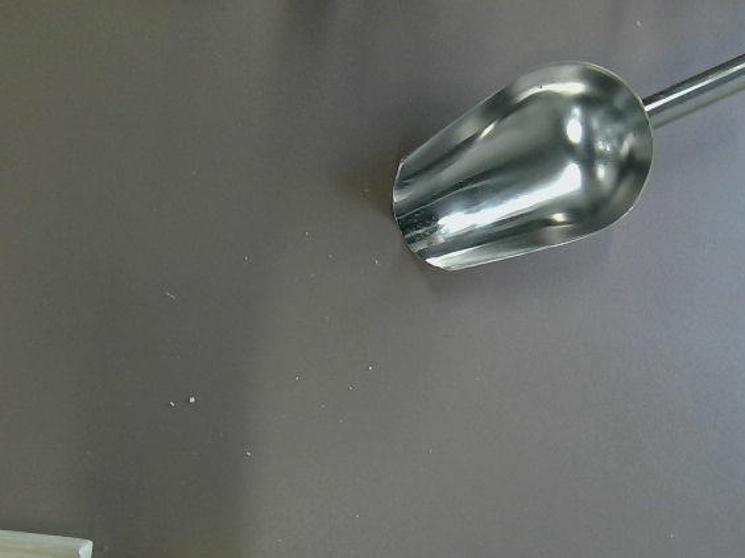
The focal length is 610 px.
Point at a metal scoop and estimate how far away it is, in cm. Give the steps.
Location: (546, 161)
Endpoints: (550, 65), (636, 196)
Span in the image = sqrt((636 - 550)**2 + (196 - 65)**2) = 157 px
True span ~ 8.8 cm
Depth = focal length * true span / span in the image = 610 * 8.8 / 157 = 34.2 cm
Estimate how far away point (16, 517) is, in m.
0.337
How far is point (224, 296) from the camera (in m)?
0.353
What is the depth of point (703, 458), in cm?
39.4
